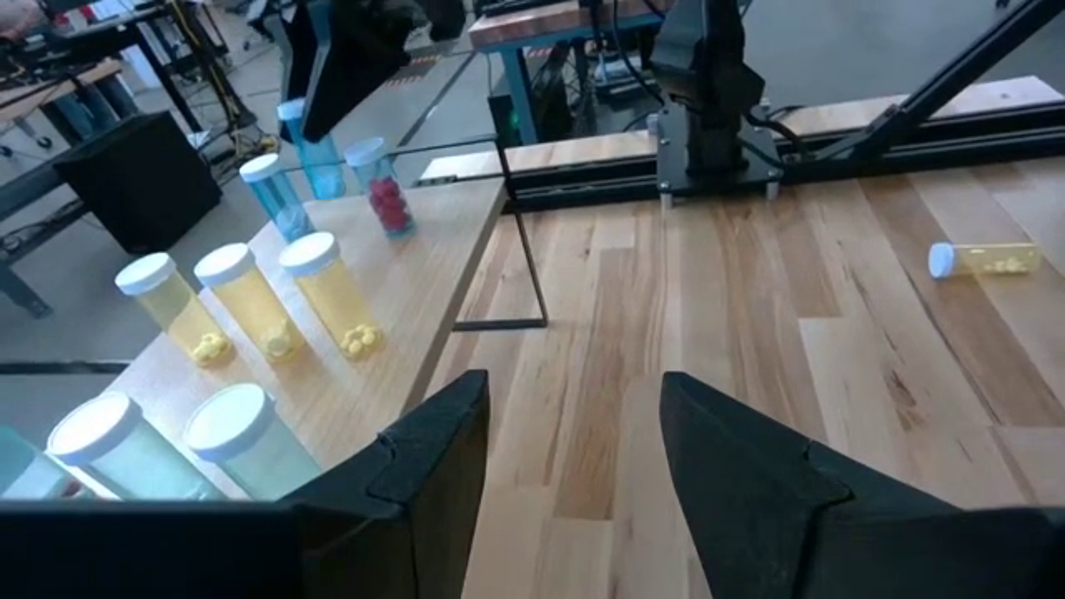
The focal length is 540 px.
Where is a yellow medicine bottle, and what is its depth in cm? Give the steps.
Location: (227, 272)
Edges: (213, 251), (296, 349)
Size in the image = √((296 - 213)² + (349 - 251)²) = 128 px
Actual size ≈ 6.3 cm
Distance from the camera = focal length × actual size / size in the image = 540 × 6.3 / 128 = 26.6 cm
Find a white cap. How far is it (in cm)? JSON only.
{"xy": [150, 272], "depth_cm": 26.6}
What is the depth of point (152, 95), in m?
3.689
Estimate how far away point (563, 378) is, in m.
0.428
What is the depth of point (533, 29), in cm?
151.2
